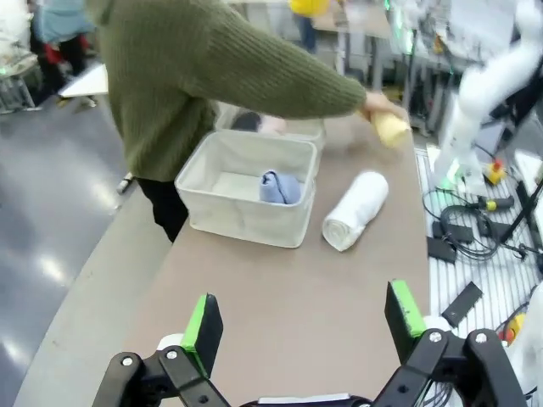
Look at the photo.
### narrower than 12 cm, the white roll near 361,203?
yes

